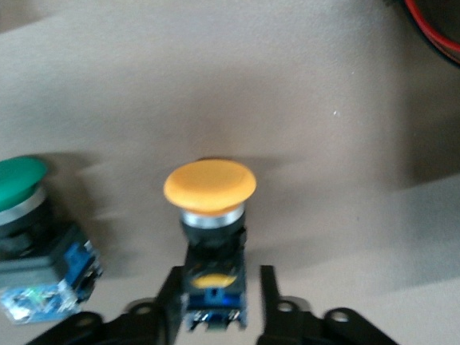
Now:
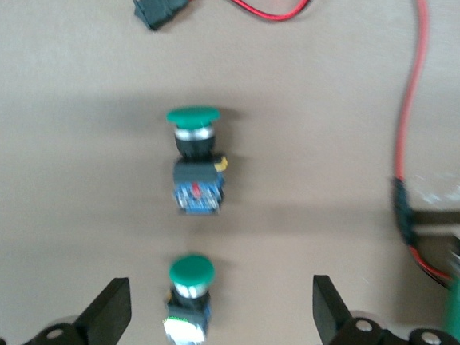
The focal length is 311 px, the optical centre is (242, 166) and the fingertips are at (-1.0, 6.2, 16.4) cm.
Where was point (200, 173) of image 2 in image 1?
out of view
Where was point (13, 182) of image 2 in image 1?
out of view
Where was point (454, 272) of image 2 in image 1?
out of view
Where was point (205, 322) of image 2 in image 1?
[73, 274]
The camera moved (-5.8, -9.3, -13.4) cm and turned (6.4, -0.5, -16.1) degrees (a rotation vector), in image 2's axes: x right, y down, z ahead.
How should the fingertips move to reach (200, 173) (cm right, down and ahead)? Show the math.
Same point in image 1: out of view, so can't triangulate
Depth ~ 22.6 cm
Right of the camera = (x - centre x) * depth / focal length = (200 - 242) * 22.6 / 311 = -3.1 cm
Down from the camera = (y - centre y) * depth / focal length = (173 - 166) * 22.6 / 311 = 0.5 cm
From the fingertips = (right, down, depth) - fingertips = (-3.1, 0.5, 22.6) - (-1.0, 6.2, 16.4) = (-2.1, -5.7, 6.2) cm
If I closed now, would that point be between the fingertips? no
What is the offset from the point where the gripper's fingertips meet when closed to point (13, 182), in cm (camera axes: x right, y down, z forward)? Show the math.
Same point in image 1: out of view, so can't triangulate
Depth ~ 27.5 cm
Right of the camera ~ -20.5 cm
Down from the camera ~ 1.4 cm
From the fingertips = (right, down, depth) - fingertips = (-20.5, 1.4, 27.5) - (-1.0, 6.2, 16.4) = (-19.5, -4.8, 11.1) cm
If I closed now, would that point be between the fingertips? no
